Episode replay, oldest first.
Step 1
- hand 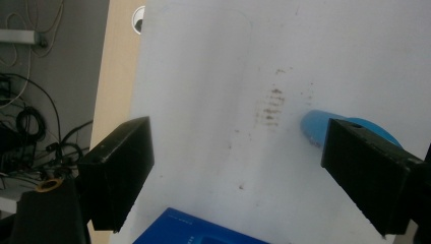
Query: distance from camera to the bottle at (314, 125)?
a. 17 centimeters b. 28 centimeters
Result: b
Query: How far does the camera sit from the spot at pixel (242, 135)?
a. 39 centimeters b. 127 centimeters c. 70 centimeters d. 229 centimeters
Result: a
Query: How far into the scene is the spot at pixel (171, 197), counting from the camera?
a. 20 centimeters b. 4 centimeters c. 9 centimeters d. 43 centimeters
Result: d
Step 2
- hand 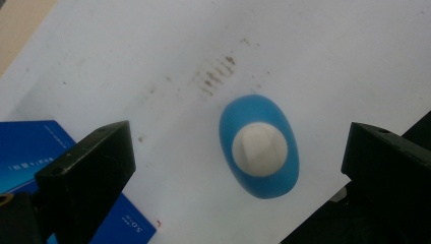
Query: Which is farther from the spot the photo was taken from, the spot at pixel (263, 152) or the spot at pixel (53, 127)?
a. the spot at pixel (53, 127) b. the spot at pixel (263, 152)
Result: a
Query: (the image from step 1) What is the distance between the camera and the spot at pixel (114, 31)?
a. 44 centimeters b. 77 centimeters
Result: a
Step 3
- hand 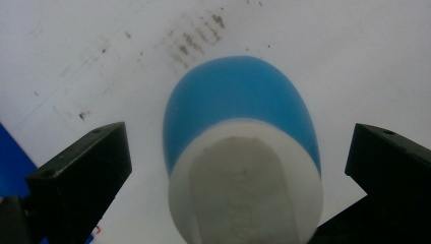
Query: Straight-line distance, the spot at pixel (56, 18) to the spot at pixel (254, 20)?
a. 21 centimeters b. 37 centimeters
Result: a
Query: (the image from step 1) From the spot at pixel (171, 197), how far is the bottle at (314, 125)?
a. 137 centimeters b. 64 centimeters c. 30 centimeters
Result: c
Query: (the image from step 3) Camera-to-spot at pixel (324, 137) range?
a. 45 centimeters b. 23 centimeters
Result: b
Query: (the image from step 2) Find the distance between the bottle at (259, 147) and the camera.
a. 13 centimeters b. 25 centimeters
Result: a
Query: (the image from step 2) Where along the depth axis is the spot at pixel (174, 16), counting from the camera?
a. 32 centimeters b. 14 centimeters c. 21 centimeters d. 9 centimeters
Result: a
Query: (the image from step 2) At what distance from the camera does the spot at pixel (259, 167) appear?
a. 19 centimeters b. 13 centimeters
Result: b
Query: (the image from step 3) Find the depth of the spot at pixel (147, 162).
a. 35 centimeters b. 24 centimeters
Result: b
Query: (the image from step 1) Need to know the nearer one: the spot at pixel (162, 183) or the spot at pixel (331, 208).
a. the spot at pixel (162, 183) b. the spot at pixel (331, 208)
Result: b
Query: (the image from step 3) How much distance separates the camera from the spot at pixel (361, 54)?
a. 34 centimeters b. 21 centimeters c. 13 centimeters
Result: b
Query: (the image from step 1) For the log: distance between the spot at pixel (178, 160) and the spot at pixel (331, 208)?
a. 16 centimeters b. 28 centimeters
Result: b
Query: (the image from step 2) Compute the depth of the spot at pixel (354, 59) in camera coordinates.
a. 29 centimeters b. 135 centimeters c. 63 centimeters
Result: a
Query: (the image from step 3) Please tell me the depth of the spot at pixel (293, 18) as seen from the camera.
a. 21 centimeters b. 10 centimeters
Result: a
